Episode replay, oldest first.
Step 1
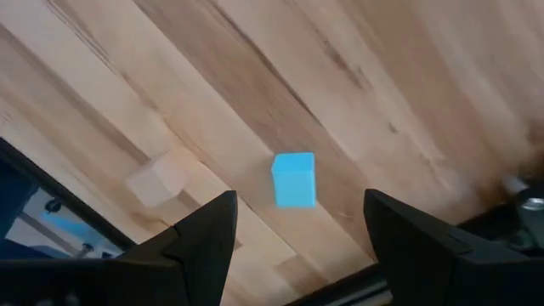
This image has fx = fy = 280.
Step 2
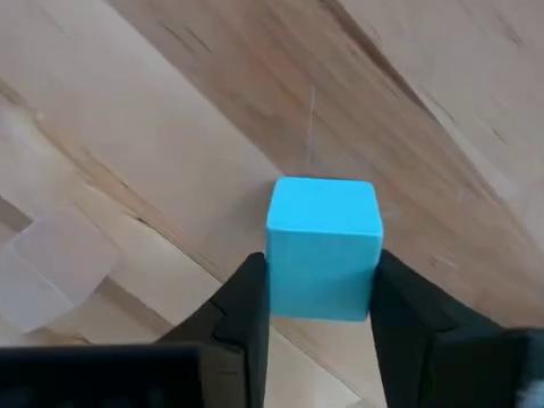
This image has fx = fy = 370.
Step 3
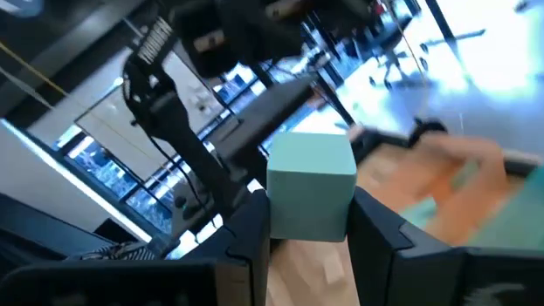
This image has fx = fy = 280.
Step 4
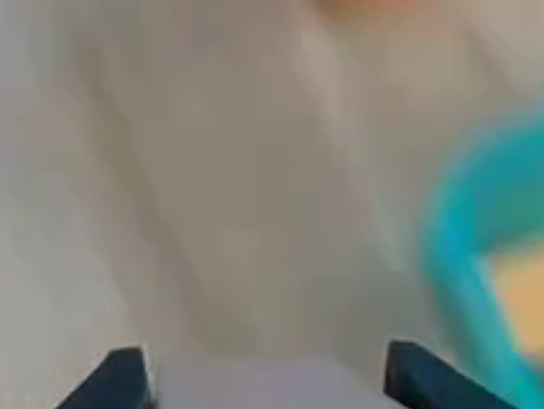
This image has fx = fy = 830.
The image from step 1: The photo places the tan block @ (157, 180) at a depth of 0.209 m.
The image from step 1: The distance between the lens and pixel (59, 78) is 0.211 m.
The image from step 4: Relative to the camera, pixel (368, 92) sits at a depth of 0.286 m.
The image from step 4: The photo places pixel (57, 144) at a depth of 0.271 m.
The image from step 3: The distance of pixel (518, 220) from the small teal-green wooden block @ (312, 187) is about 0.375 m.
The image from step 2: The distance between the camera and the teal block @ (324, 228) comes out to 0.091 m.
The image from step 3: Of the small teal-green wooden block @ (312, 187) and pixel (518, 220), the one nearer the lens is the small teal-green wooden block @ (312, 187).
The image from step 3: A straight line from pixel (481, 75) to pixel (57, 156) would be 4.144 m long.
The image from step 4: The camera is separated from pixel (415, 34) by 0.291 m.
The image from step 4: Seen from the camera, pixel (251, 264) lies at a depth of 0.273 m.
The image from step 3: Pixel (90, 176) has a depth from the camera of 3.306 m.
